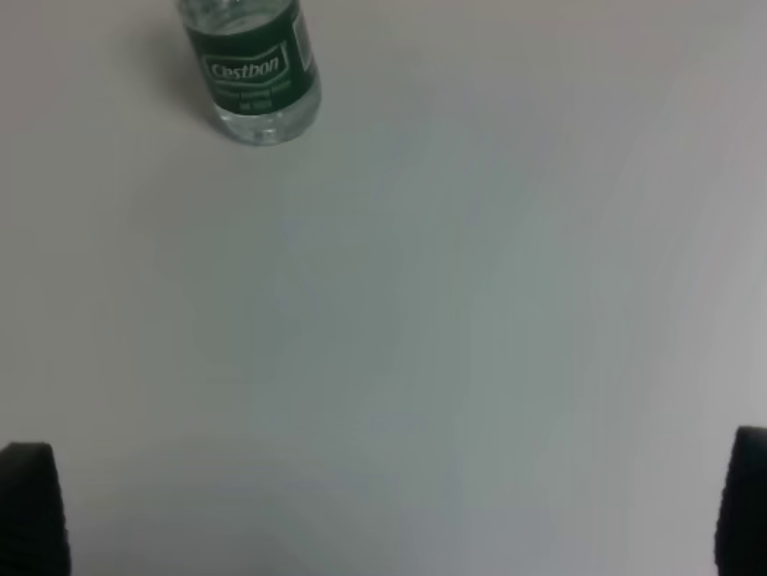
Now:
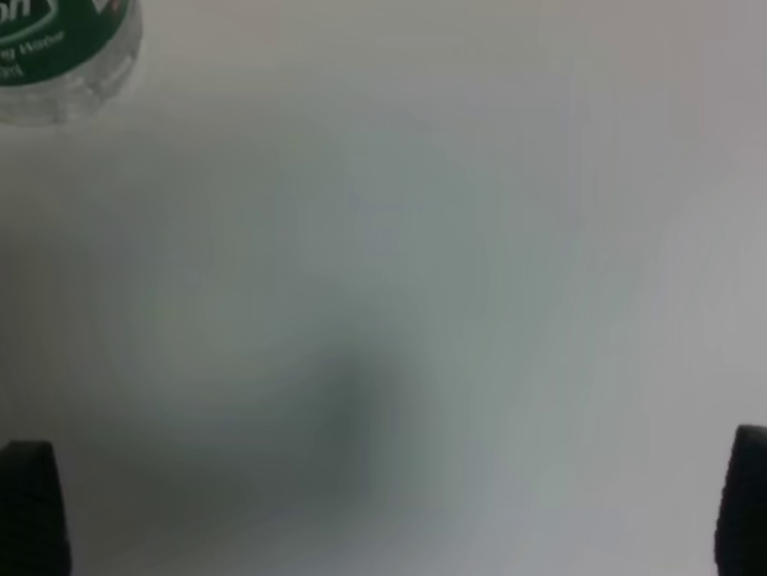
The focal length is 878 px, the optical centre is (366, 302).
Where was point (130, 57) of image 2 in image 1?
[318, 101]
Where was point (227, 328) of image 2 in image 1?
[380, 211]
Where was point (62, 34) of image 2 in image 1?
[289, 81]
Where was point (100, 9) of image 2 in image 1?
[305, 69]
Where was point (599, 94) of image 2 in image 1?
[566, 83]
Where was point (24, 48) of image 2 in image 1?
[273, 89]
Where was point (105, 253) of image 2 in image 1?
[314, 190]
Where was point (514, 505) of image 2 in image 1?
[542, 262]
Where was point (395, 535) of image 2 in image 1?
[480, 283]
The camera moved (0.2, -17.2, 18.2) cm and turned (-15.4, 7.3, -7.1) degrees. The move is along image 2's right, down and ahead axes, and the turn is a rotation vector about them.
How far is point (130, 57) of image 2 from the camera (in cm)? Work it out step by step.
Match in image 1: (318, 101)
Lens distortion: small
Corrected for the turn = (318, 101) rotated by (15.4, -7.3, 7.1) degrees = (237, -188)
Shift in y = -188 - 57 = -245 px
Pixels from centre = -188 - 302 = -490 px
Depth = (focal length * move down - pixels from centre * move ahead) / shift = (878 * (-17.2) - (-490) * 18.2) / (-245) = (-15101.6 - (-8918)) / (-245) = -6183.6 / (-245) = 25.2 cm
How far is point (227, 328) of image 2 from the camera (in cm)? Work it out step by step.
Match in image 1: (380, 211)
Lens distortion: small
Corrected for the turn = (380, 211) rotated by (15.4, -7.3, 7.1) degrees = (292, -46)
Shift in y = -46 - 328 = -374 px
Pixels from centre = -46 - 302 = -348 px
Depth = (focal length * move down - pixels from centre * move ahead) / shift = (878 * (-17.2) - (-348) * 18.2) / (-374) = (-15101.6 - (-6333.6)) / (-374) = -8768 / (-374) = 23.4 cm
